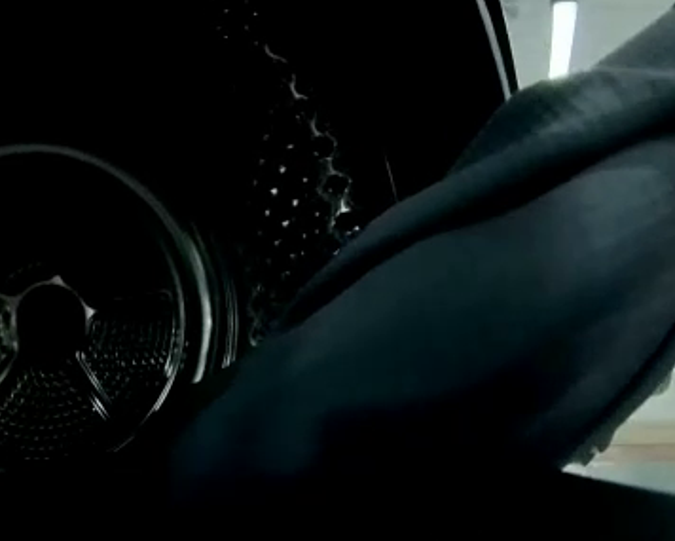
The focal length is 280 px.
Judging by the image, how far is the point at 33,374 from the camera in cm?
21.6

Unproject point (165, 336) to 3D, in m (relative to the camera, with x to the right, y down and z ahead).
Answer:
(-0.275, 0.101, 0.398)

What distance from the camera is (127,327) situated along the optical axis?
1.131 ft

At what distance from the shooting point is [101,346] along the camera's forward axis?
0.995 ft

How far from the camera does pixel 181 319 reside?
42.3 cm

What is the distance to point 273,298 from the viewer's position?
0.448 m

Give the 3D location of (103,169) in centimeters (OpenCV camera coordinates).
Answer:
(-32.7, -15.9, 32.7)

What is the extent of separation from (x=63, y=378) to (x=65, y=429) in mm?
71

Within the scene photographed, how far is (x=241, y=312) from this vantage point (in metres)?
0.478

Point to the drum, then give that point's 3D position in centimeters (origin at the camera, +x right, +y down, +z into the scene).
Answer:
[38, 323], at (-36.5, 5.1, 23.6)

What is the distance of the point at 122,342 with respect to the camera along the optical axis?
0.332 m

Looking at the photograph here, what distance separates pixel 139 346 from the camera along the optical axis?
354 millimetres
